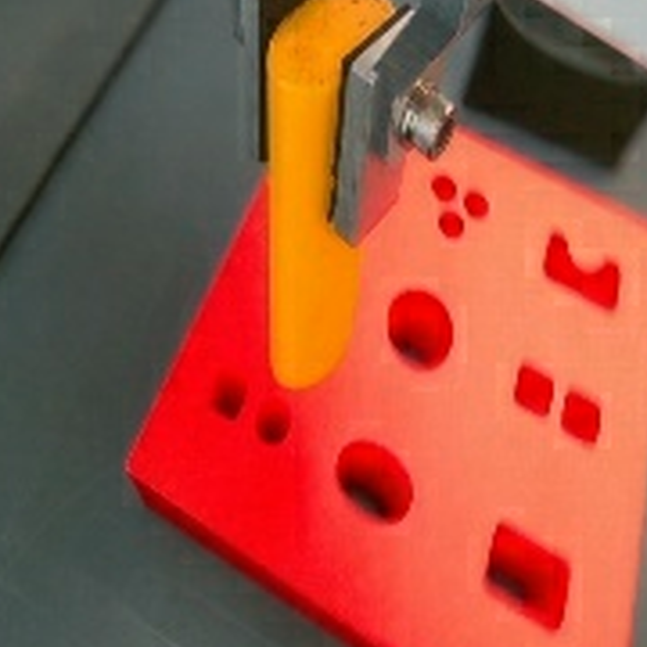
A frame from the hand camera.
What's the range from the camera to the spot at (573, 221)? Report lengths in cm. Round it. 34 centimeters.
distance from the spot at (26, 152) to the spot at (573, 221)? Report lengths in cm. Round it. 35 centimeters.
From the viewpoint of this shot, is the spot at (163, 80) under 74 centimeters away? Yes.
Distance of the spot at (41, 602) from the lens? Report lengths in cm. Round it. 29 centimeters.
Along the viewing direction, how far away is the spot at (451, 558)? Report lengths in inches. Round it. 10 inches.
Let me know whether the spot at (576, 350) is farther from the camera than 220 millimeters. Yes.
